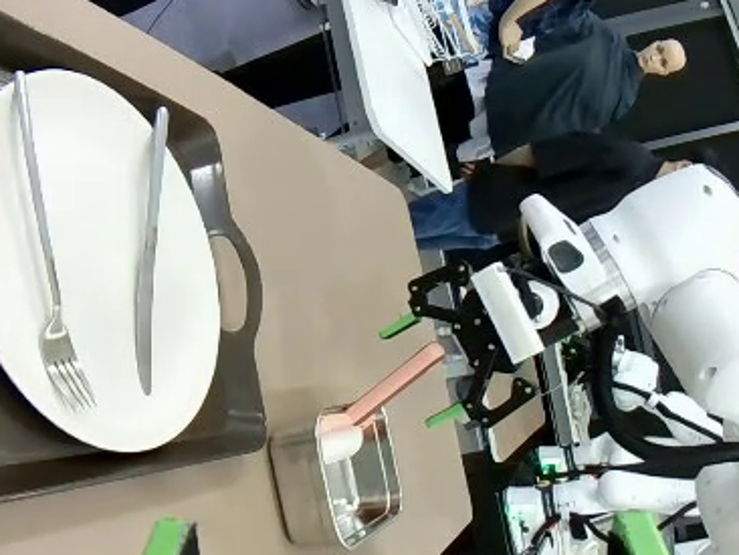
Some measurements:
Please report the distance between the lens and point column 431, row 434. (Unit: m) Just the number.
1.096
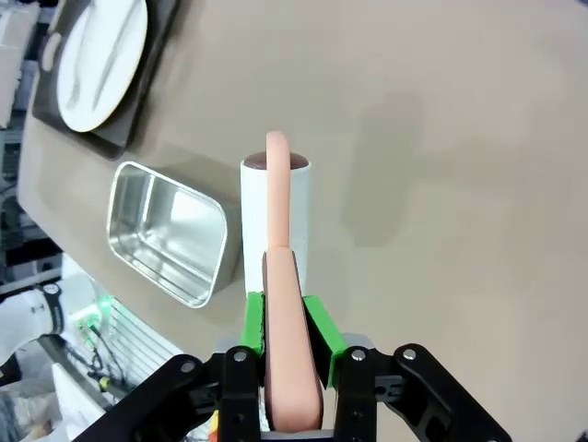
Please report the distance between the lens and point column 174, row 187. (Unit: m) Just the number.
0.411
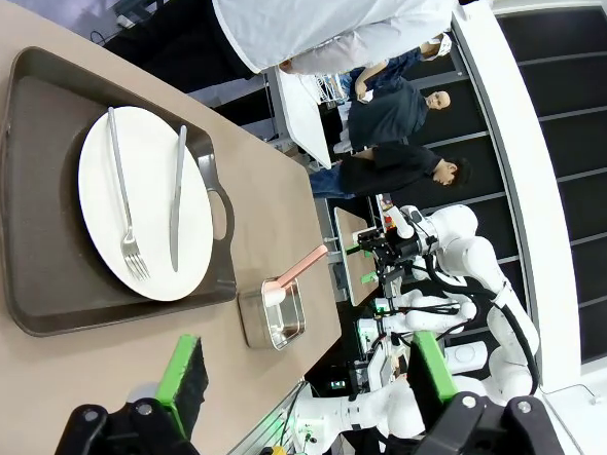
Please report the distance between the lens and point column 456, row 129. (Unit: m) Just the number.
3.394
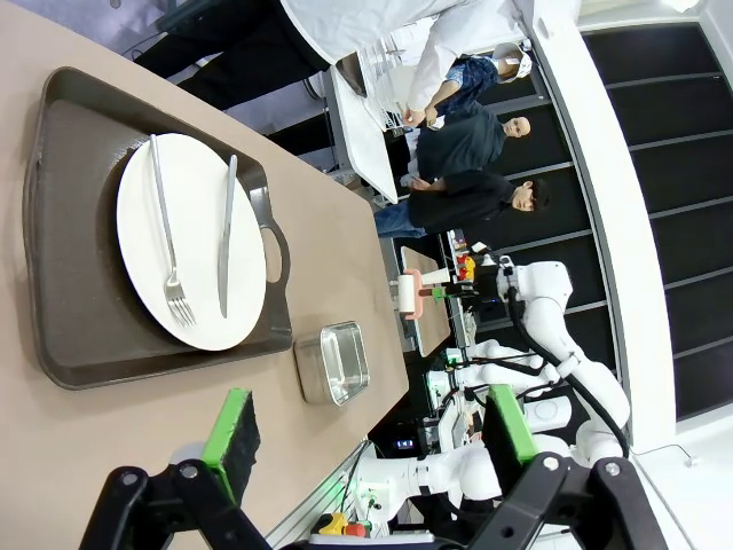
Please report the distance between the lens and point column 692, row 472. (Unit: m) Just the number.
2.218
